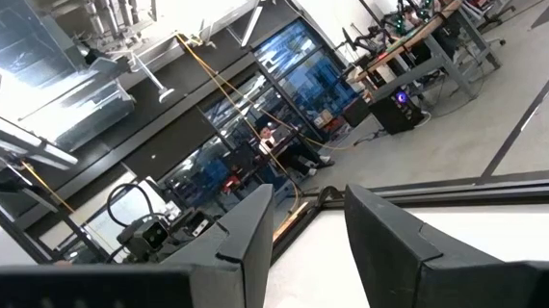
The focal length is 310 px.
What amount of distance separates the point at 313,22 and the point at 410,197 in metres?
4.79

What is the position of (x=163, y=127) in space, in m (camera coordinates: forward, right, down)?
(4.441, -1.544, -0.371)

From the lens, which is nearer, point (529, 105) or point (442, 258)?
point (442, 258)

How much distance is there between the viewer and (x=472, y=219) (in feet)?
1.29

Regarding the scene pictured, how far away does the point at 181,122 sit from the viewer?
14.731 feet

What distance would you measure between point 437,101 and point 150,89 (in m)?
3.77

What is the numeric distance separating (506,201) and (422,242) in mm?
402

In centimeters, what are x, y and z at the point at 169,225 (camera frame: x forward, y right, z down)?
(62.0, -20.2, 13.9)

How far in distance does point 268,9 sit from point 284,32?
1.440ft

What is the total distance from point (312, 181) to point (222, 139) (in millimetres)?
1473

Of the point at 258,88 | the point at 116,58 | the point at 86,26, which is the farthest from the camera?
the point at 258,88

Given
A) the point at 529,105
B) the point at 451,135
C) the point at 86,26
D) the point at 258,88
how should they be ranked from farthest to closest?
the point at 258,88 → the point at 86,26 → the point at 451,135 → the point at 529,105

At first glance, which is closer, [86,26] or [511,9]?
[86,26]

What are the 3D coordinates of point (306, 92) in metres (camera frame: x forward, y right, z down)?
(4.911, 0.511, -0.960)

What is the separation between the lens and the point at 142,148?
171.86 inches

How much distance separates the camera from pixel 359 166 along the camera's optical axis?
3.86 metres

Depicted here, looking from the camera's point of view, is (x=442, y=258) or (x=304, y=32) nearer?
(x=442, y=258)

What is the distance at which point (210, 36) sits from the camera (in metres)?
4.66

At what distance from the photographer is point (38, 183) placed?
4.01 m

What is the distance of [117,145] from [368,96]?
3.33m

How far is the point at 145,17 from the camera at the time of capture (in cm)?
360.2

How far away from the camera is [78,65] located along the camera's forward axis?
10.706 ft

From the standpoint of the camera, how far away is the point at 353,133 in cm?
528.7
